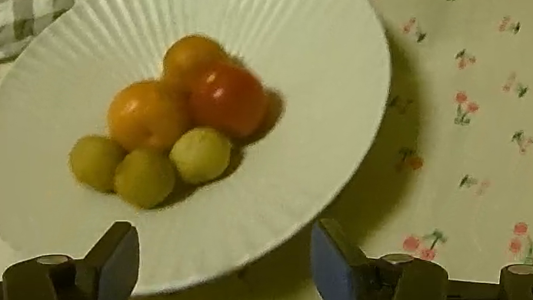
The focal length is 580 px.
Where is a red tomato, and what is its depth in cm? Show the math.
Location: (226, 97)
Endpoints: (190, 86), (266, 111)
Size in pixels = √((266 - 190)² + (111 - 86)²) = 80 px
Actual size ≈ 3.8 cm
Depth = focal length × actual size / size in pixels = 580 × 3.8 / 80 = 27.6 cm
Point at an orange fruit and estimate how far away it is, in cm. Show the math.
Location: (149, 115)
Endpoints: (107, 115), (189, 115)
Size in pixels = 189 - 107 = 82 px
Actual size ≈ 4.0 cm
Depth = focal length × actual size / size in pixels = 580 × 4.0 / 82 = 28.3 cm
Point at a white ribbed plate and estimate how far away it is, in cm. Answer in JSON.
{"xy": [299, 25], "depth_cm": 29.7}
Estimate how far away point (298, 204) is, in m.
0.215
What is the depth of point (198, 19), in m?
0.332
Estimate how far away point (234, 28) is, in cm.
32.1
